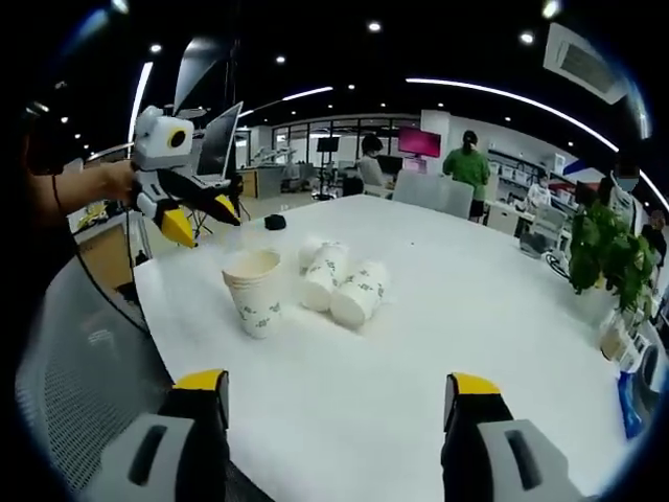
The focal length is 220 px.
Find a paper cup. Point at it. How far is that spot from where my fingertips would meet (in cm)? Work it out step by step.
Where the fingertips would meet: pixel (353, 359), depth ≈ 12.8 cm
Paper cup: pixel (353, 302), depth ≈ 26.6 cm
Forward = object depth − fingertip depth = 26.6 − 12.8 = 13.8 cm
Right of the fingertips ≈ 1.2 cm
Down from the fingertips ≈ -1.4 cm
Distance = √(forward² + right² + down²) = √(13.8² + 1.2² + (-1.4)²) = 13.9 cm
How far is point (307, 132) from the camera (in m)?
5.029
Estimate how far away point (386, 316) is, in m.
0.316
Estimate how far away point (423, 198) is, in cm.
108.0
